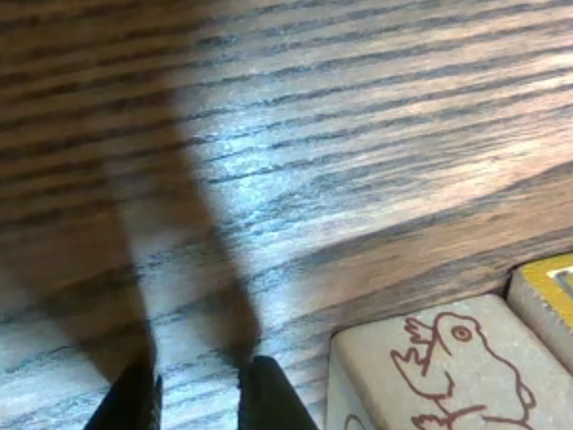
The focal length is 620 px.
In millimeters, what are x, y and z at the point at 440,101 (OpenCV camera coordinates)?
(19, -15, 82)

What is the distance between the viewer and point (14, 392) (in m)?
0.09

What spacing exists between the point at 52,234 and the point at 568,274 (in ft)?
0.26

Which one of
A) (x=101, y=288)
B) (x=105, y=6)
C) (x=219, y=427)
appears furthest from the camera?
(x=219, y=427)

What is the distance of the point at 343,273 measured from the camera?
0.313 feet

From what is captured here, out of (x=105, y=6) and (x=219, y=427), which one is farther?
(x=219, y=427)

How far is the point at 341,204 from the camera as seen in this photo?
0.09 meters

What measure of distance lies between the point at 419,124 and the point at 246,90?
25 mm

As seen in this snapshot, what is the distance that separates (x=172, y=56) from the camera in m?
0.07

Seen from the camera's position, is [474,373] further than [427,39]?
Yes

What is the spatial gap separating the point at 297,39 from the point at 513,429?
0.194ft

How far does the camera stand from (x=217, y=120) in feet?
0.24

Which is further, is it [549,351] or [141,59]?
[549,351]

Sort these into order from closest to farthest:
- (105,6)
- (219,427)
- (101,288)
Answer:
1. (105,6)
2. (101,288)
3. (219,427)

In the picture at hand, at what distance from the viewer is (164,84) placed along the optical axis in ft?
0.22

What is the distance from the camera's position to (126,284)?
8.3 centimetres

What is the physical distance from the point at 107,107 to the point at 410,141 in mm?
40

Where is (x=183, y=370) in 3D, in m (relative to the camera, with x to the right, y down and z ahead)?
(-0.016, 0.024, 0.097)

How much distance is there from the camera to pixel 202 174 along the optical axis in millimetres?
77

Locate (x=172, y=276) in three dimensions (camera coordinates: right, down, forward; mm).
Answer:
(-16, 9, 85)

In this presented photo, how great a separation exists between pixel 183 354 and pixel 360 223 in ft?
0.11

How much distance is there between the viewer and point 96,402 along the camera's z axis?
3.76 inches
